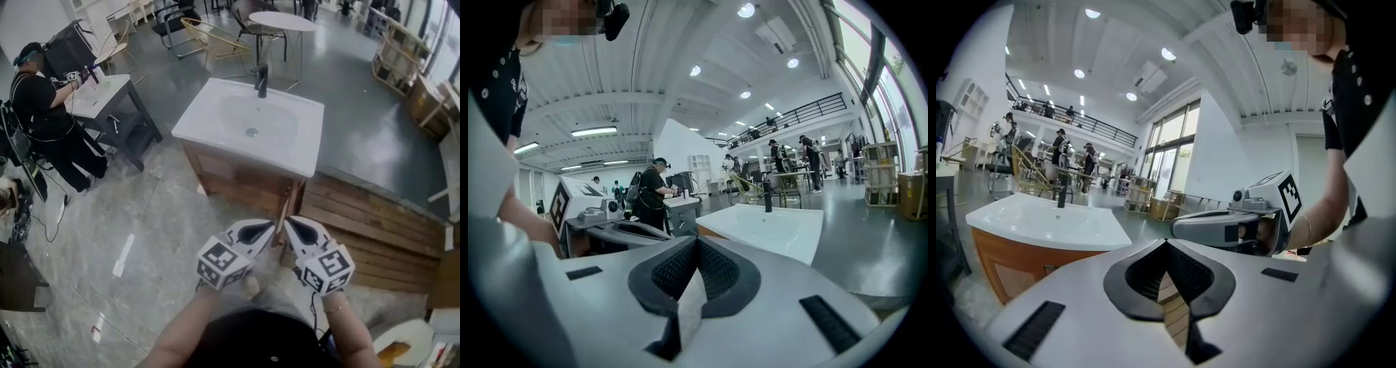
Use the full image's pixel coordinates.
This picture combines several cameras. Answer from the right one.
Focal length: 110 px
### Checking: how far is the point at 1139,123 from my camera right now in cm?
599

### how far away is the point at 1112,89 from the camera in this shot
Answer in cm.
403

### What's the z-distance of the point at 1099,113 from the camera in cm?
470

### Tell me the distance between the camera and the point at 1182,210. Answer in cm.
257

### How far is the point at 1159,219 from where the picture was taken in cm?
238

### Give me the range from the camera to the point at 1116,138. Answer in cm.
538

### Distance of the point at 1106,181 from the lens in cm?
535

